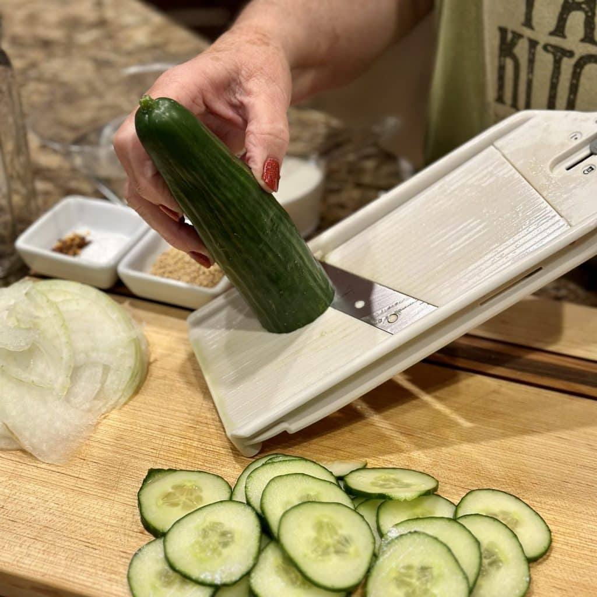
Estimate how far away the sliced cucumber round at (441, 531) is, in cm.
42.2
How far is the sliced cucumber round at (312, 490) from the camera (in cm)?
43.9
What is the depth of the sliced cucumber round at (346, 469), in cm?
47.4
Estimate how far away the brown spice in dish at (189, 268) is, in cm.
58.2
